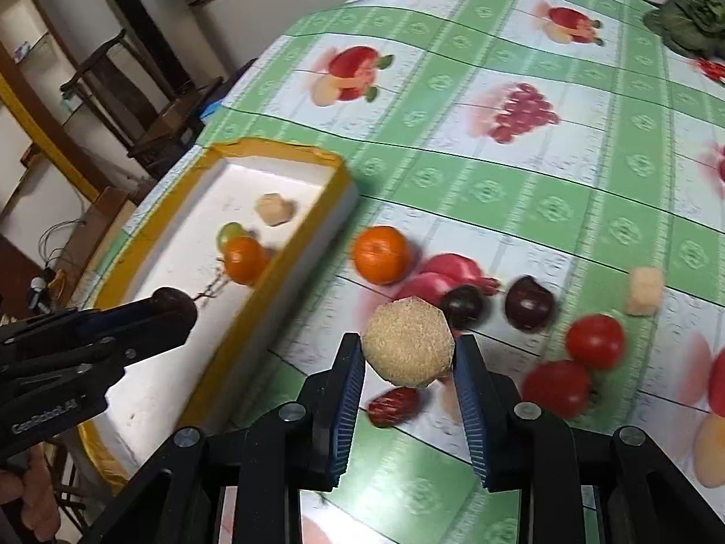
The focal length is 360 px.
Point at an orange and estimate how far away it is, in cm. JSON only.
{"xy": [382, 254], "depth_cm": 20.8}
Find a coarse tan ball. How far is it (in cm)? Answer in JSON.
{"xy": [408, 344], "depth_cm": 11.4}
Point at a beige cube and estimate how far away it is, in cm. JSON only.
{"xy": [646, 283], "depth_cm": 16.0}
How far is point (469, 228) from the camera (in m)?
0.235
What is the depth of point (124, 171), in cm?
156.7
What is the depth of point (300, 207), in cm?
28.4
